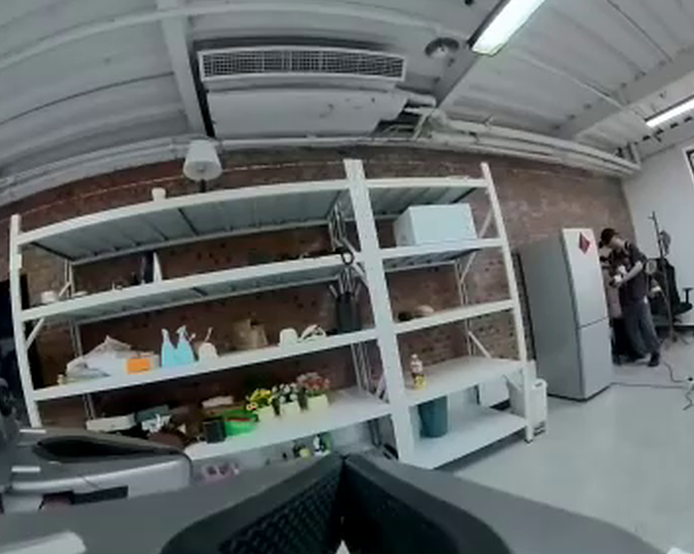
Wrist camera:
Out of the spot at column 196, row 146 and the spot at column 470, row 64, closest to the camera is the spot at column 196, row 146.
distance from the spot at column 215, row 426 to the spot at column 478, row 127 is roughly 268cm
Relative to the camera, the spot at column 558, row 411 sits at a depth of 189cm.
Taking depth into account, the spot at column 196, row 146 and the spot at column 430, row 407 are 197cm apart.
The spot at column 225, row 58 sits 137cm from the camera.
The distance of the spot at column 558, row 411 from the spot at column 470, row 64 is about 258cm.
Seen from the camera, the spot at column 430, row 407 lies at a depth of 165cm.
